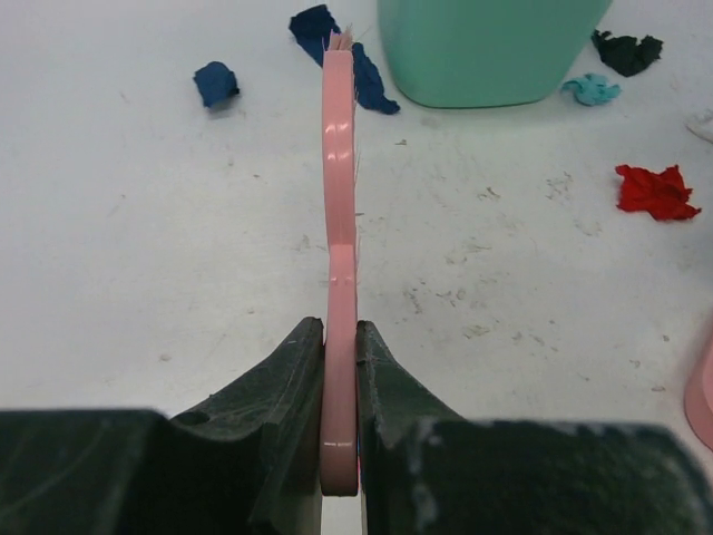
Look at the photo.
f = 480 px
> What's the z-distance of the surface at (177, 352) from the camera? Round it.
Depth: 36 cm.
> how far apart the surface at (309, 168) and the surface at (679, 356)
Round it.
It's about 35 cm.
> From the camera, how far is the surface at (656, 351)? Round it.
Around 38 cm.
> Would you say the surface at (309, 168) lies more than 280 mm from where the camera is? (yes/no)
yes
